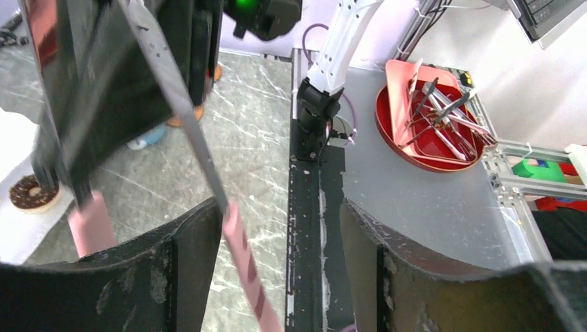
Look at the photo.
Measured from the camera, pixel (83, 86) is 10.3 cm away.
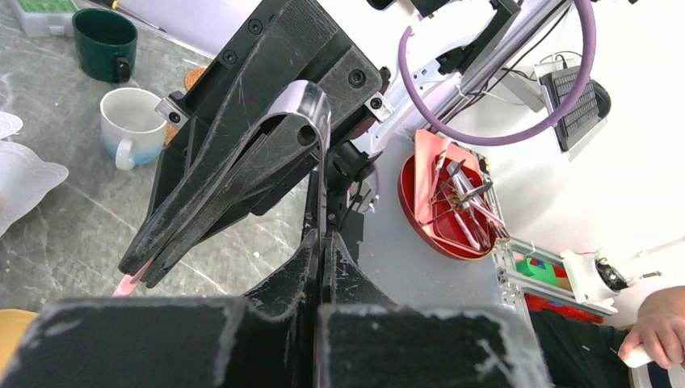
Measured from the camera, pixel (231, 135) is 14.1 cm away.
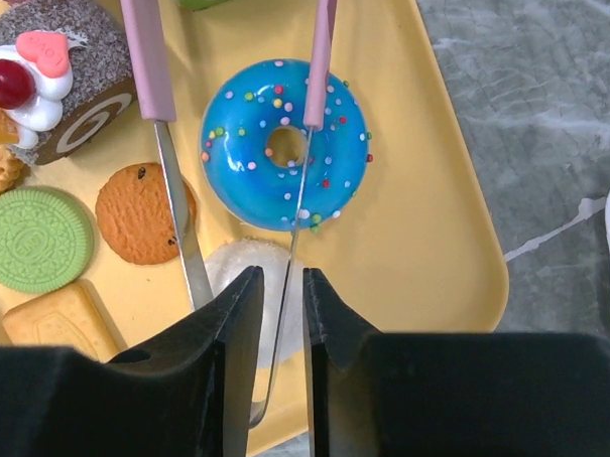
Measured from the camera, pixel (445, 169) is 20.4 cm away.
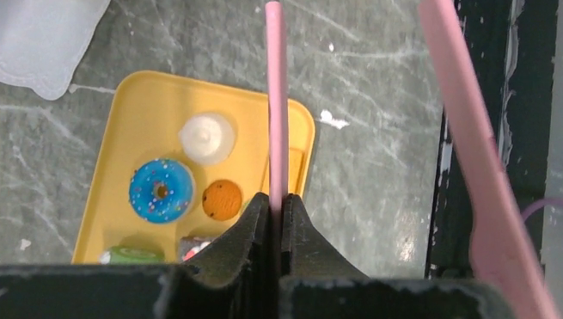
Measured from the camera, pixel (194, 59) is 42.2 cm away.
